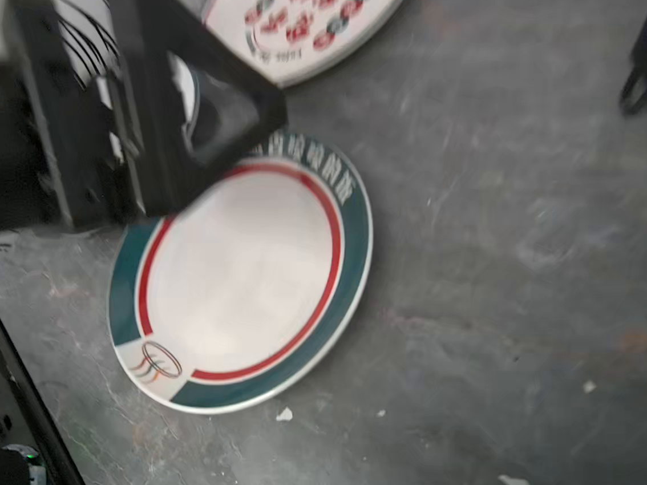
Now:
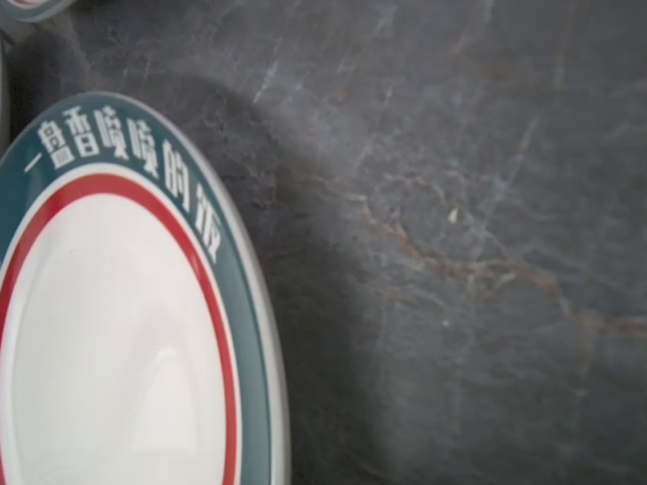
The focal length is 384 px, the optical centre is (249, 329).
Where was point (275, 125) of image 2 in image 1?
[360, 162]
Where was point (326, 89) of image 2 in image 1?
[385, 154]
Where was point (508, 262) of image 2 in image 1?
[446, 214]
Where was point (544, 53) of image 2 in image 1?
[461, 158]
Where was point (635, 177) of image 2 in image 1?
[482, 194]
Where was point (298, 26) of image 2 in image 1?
[375, 130]
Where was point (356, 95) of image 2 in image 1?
[397, 158]
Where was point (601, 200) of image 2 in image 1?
[473, 199]
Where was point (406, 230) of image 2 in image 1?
[412, 203]
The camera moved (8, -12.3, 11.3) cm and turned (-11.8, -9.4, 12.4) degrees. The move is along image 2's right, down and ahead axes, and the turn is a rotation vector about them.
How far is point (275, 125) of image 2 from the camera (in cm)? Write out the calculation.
Match in image 1: (360, 162)
Lens distortion: small, but non-square pixels can throw off triangulation
Depth by eye ≈ 11.2 cm
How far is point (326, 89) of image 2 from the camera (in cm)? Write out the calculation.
Match in image 1: (385, 154)
Lens distortion: small, but non-square pixels can throw off triangulation
Depth by eye ≈ 10.3 cm
